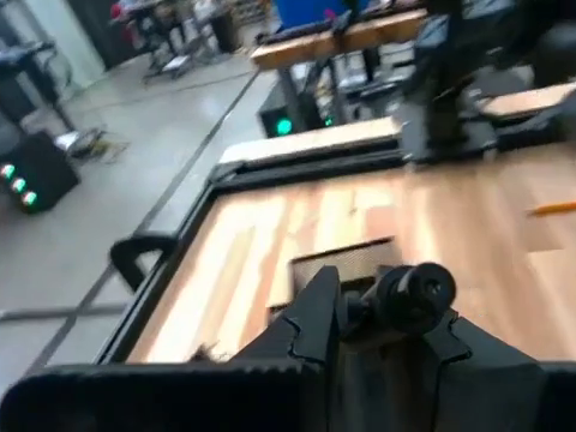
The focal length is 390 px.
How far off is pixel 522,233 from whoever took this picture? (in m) 0.38 metres.
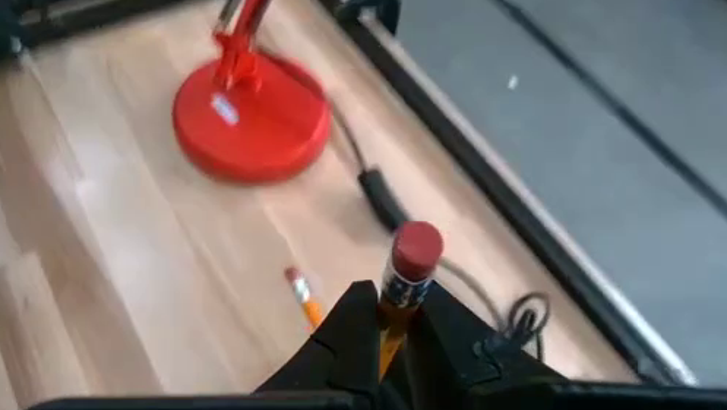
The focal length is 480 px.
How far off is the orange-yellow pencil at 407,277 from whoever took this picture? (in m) 0.08 metres.
